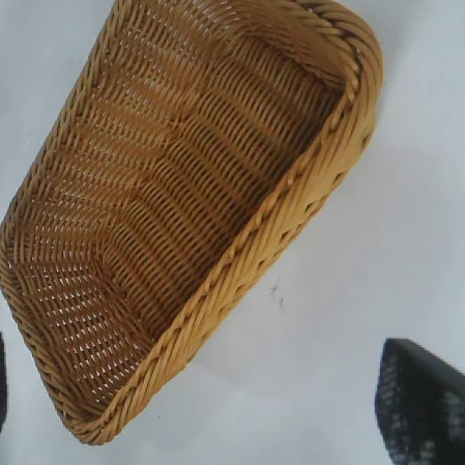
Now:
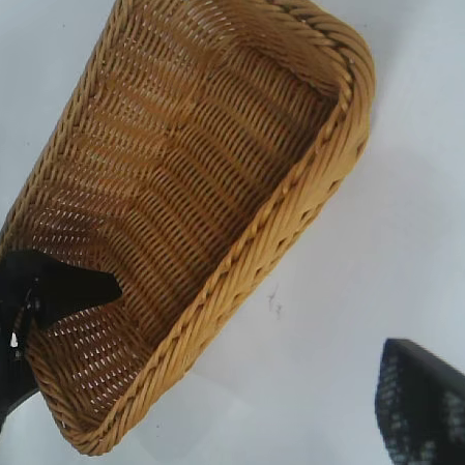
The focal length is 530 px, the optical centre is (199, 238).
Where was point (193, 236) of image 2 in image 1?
[195, 227]
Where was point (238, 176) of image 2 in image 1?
[242, 167]
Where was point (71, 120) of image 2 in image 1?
[75, 110]
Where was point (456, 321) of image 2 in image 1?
[460, 314]
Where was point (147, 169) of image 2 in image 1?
[150, 160]
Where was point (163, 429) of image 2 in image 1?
[164, 420]
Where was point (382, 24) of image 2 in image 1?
[389, 14]
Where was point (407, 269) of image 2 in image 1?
[411, 262]
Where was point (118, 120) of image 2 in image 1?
[121, 110]
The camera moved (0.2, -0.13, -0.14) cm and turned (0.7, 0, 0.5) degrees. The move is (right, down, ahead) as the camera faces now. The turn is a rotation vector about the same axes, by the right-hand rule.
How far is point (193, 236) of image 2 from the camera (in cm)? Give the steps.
Match in image 1: (195, 227)
Lens distortion: small
Corrected for the turn = (195, 227) rotated by (-0.7, 0, -0.5) degrees = (195, 234)
Disparity in x = 195 - 193 = 2 px, too small to triangulate
Depth by eye ≈ 37.8 cm
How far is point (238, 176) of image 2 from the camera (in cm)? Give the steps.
Match in image 1: (242, 167)
Lens distortion: small
Corrected for the turn = (242, 167) rotated by (-0.7, 0, -0.5) degrees = (241, 173)
Disparity in x = 241 - 238 = 3 px, too small to triangulate
Depth by eye ≈ 35.7 cm
